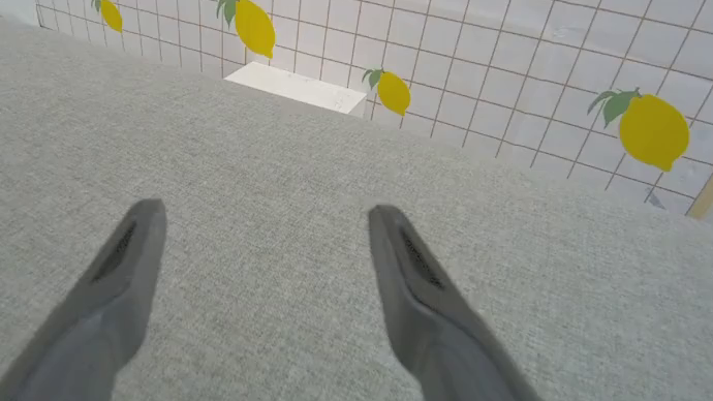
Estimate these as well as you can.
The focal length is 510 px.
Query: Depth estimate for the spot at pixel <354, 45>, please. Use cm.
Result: 78.9 centimeters
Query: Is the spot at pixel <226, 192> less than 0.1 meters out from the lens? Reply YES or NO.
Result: NO
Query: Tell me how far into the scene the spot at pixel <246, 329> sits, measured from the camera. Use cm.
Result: 15.5 centimeters
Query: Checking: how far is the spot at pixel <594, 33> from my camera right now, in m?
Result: 0.673 meters
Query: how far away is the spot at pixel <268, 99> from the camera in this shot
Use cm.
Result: 29.8 centimeters
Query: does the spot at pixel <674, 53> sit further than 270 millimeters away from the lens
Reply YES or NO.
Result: YES
